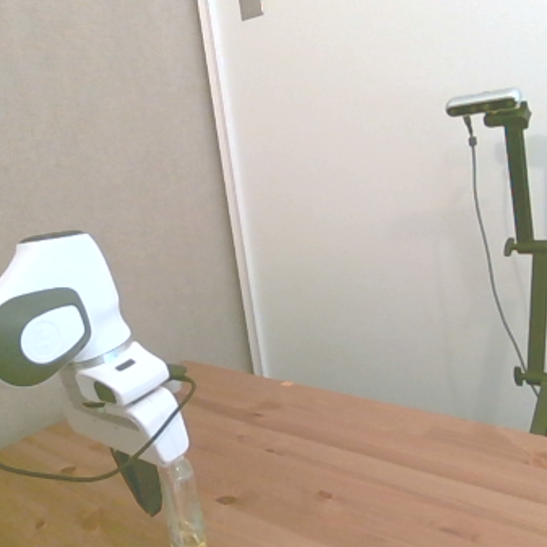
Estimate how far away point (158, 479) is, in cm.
74.4
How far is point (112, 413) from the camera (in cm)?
70.5
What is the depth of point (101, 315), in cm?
66.5
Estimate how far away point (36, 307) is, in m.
0.588
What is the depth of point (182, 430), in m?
0.675
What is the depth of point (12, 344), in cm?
57.1
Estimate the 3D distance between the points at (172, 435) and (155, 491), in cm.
11.8
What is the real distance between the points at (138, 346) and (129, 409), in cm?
8.0
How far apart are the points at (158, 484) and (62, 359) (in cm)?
22.2
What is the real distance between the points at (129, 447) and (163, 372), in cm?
10.2
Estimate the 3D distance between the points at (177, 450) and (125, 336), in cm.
13.3
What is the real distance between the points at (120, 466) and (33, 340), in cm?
24.4
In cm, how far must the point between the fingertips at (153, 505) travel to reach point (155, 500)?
2.9
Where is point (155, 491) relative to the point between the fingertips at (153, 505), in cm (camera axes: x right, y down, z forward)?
0.7, -2.6, -2.8
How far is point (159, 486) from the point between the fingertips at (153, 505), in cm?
4.1
